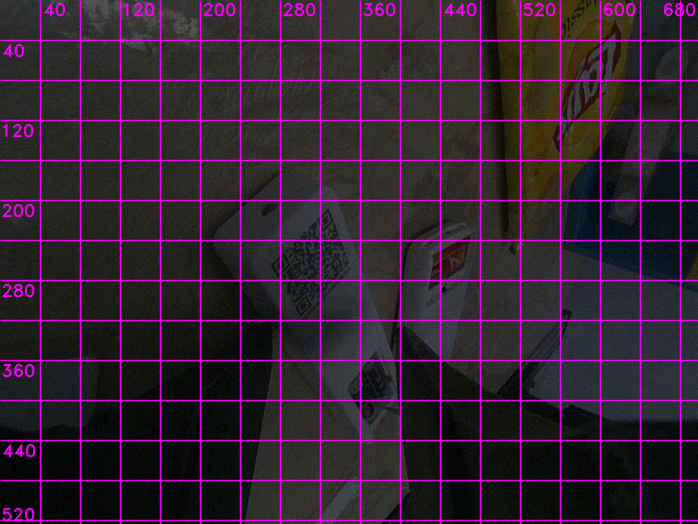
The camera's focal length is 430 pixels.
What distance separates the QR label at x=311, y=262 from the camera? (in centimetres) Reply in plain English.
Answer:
12.9 centimetres.
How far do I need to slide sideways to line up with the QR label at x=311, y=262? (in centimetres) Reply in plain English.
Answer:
Probably 0.5 centimetres to the left.
